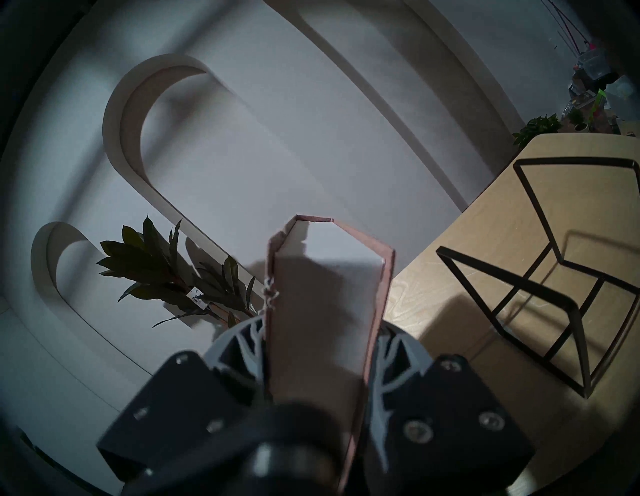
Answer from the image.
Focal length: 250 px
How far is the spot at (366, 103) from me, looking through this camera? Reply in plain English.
I'd estimate 129.4 cm.
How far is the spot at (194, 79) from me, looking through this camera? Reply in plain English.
I'd estimate 134.5 cm.
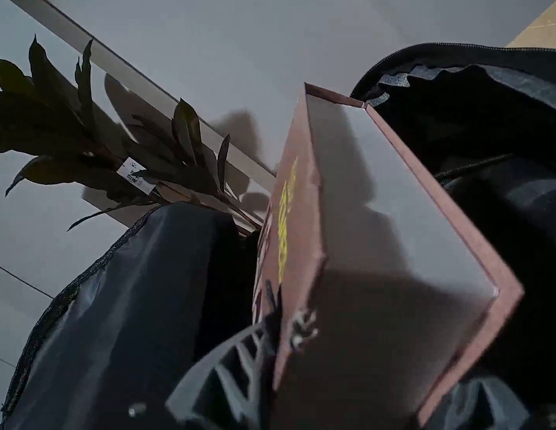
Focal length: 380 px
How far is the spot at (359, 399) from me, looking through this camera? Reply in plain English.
I'd estimate 8.4 cm.
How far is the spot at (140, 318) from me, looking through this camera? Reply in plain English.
I'd estimate 18.2 cm.
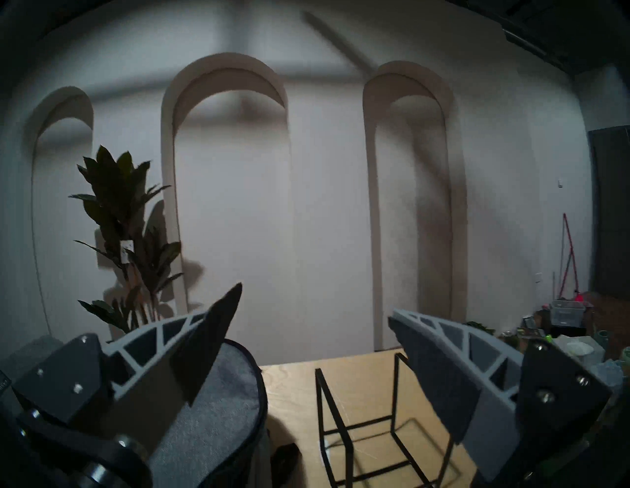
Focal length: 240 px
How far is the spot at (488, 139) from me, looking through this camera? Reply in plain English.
I'd estimate 169.0 cm.
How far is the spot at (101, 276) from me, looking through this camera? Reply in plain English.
I'd estimate 135.7 cm.
